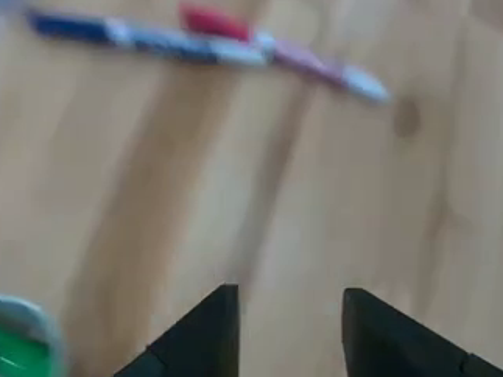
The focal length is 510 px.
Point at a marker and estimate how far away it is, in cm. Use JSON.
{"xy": [207, 21], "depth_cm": 30.6}
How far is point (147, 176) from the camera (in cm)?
27.5
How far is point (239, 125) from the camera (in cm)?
29.6
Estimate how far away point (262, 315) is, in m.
0.263
